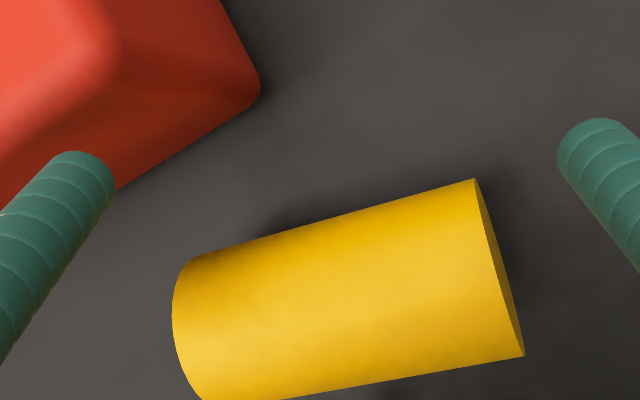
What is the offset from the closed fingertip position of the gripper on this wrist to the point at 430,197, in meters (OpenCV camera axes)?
(0.022, -0.018, 0.008)

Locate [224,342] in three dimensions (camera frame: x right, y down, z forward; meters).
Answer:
(-0.023, 0.035, 0.140)

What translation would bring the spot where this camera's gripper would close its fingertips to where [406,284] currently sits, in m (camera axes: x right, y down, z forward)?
(0.015, 0.001, -0.003)

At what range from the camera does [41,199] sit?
0.314ft

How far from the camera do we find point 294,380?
140 millimetres

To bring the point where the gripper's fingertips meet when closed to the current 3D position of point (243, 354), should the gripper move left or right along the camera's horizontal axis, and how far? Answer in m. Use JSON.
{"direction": "left", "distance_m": 0.023}

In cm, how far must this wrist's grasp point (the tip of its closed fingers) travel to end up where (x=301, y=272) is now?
1.2

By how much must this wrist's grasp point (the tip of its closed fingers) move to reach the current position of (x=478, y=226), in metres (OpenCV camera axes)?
(0.030, -0.011, -0.005)

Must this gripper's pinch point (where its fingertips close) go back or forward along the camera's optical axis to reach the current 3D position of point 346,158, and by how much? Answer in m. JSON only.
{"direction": "forward", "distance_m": 0.043}

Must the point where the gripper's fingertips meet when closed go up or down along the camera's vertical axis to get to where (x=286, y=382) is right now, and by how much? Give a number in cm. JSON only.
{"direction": "down", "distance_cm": 2.8}

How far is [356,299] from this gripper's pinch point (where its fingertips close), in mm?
7

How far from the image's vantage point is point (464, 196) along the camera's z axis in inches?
5.14

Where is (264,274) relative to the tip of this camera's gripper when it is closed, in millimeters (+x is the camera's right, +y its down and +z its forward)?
(-18, 1, 12)

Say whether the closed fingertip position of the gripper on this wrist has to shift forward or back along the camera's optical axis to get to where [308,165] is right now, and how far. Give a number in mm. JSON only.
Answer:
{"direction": "forward", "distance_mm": 47}

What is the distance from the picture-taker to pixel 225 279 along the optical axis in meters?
0.14

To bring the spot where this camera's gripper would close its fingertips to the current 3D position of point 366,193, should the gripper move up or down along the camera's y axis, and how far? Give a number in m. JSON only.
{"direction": "up", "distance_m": 0.019}

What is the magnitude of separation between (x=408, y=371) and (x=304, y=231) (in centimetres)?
4.2

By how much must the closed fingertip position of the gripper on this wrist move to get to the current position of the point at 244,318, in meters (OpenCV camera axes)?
(-0.023, 0.011, 0.010)

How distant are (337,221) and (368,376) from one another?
1.51 inches

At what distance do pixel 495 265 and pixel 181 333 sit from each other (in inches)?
3.06
